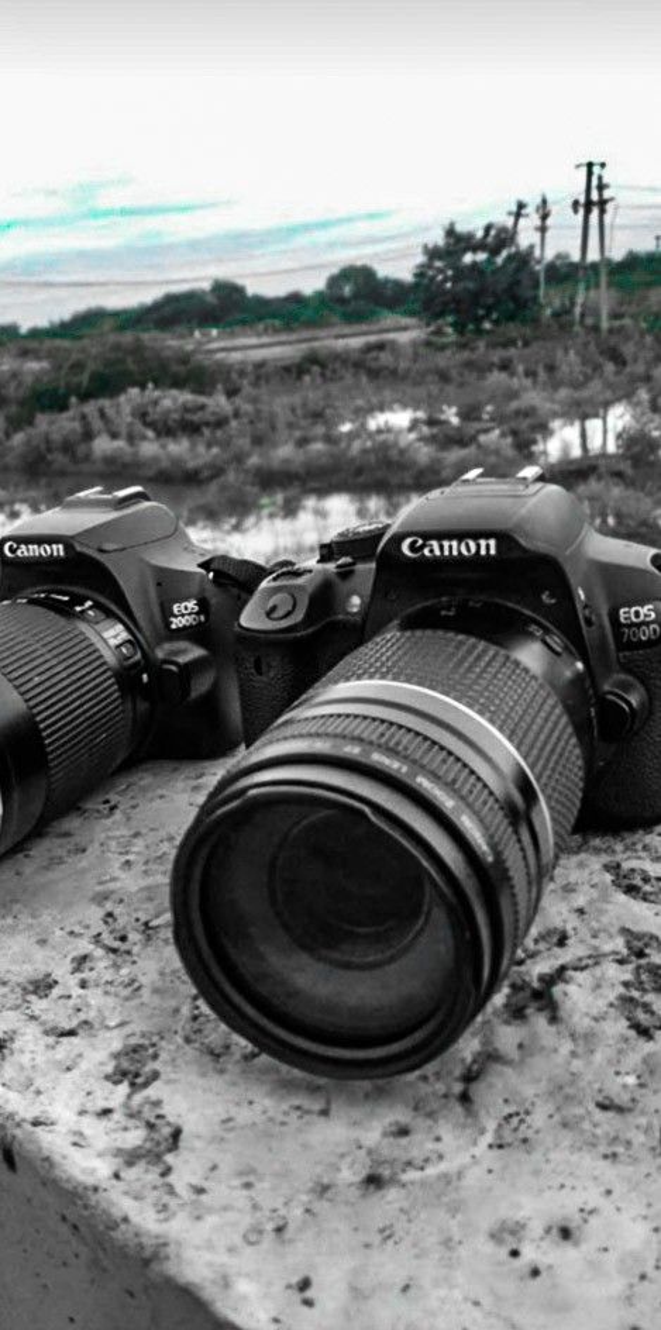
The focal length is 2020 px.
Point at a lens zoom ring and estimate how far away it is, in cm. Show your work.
Pixel: (488, 700)
Opposite edges: (381, 636), (581, 771)
Size in the image = √((581 − 381)² + (771 − 636)²) = 241 px
True size ≈ 6.3 cm
Depth = focal length × true size ÷ size in the image = 2020 × 6.3 ÷ 241 = 52.8 cm
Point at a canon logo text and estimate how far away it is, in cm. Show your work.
Pixel: (450, 547)
Opposite edges: (402, 548), (496, 547)
Size in the image = √((496 − 402)² + (548 − 547)²) = 94 px
True size ≈ 2.6 cm
Depth = focal length × true size ÷ size in the image = 2020 × 2.6 ÷ 94 = 55.9 cm
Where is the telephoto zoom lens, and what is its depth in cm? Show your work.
Pixel: (385, 848)
Opposite edges: (245, 1034), (541, 637)
Size in the image = √((541 − 245)² + (1034 − 637)²) = 495 px
True size ≈ 12.3 cm
Depth = focal length × true size ÷ size in the image = 2020 × 12.3 ÷ 495 = 50.2 cm
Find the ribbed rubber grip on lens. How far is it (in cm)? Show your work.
Pixel: (437, 757)
Opposite edges: (347, 658), (570, 830)
Size in the image = √((570 − 347)² + (830 − 658)²) = 282 px
True size ≈ 7.2 cm
Depth = focal length × true size ÷ size in the image = 2020 × 7.2 ÷ 282 = 51.6 cm
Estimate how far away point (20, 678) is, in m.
0.610
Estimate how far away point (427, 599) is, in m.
0.568
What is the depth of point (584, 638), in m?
0.567
